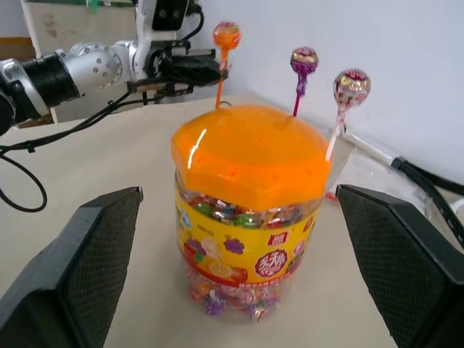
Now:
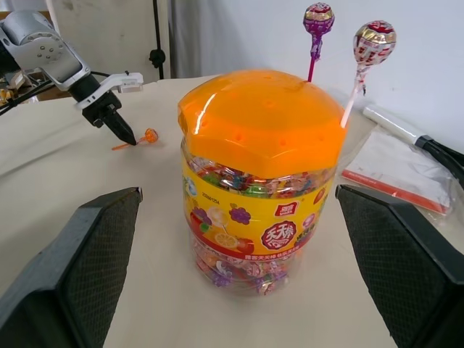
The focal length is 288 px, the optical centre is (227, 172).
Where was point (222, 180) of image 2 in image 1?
[215, 212]
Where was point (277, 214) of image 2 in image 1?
[269, 244]
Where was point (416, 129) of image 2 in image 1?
[392, 151]
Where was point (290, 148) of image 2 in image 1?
[280, 182]
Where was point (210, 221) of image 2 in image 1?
[205, 252]
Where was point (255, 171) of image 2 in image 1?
[248, 204]
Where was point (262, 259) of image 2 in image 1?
[256, 286]
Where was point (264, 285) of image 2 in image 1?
[257, 311]
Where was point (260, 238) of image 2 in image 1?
[253, 266]
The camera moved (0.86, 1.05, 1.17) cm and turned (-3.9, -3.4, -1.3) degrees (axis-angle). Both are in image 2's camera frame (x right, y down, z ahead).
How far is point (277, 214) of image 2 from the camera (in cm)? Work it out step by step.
In image 1: (269, 244)
Lens distortion: small
Without the rotation = (269, 244) rotated by (3.9, 3.4, 1.3) degrees = (284, 225)
Shift in y = 225 - 214 = 11 px
Pixels from centre = 225 - 172 = 53 px
Depth = (focal length * move down - pixels from centre * move ahead) / shift = (288 * 1.05 - 53 * 1.17) / 11 = (302.4 - 62.01) / 11 = 240.39 / 11 = 21.9 cm
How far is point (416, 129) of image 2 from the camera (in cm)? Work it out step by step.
In image 1: (392, 151)
Lens distortion: small
Without the rotation = (392, 151) rotated by (3.9, 3.4, 1.3) degrees = (418, 134)
Shift in y = 134 - 129 = 5 px, too small to triangulate
Depth ≈ 59.2 cm
